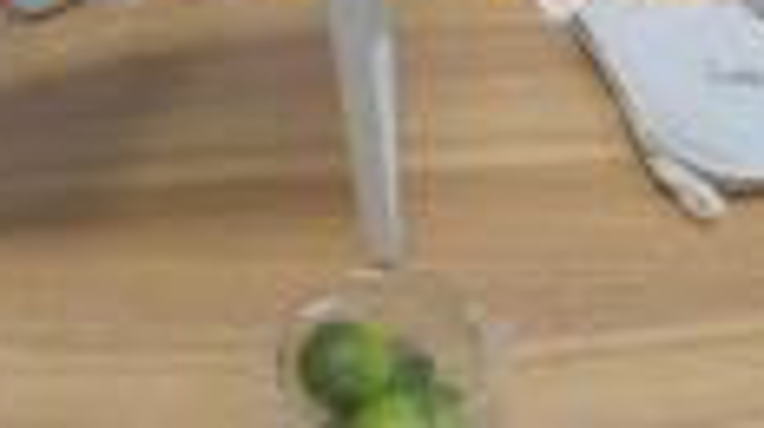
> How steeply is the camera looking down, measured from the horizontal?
Approximately 44°
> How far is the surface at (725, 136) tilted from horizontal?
Approximately 2°
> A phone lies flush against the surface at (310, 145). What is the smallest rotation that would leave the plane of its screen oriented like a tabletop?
Approximately 0°
